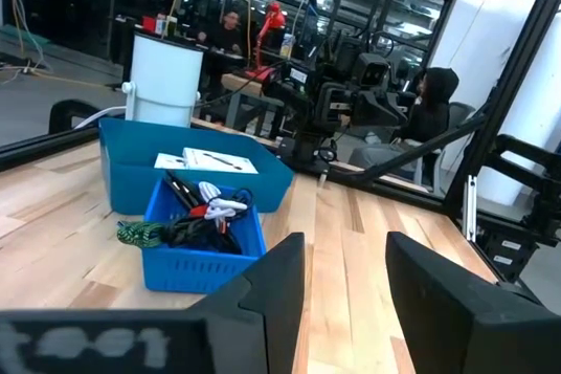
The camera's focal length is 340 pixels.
Relative to my fingers, the small blue basket at (182, 269) is on my left.
The distance between the lens and the small blue basket at (182, 269) is 304 mm.
Looking through the wrist camera, the vertical separation between the gripper's forward line and the small blue basket at (182, 269) is 117 mm down.
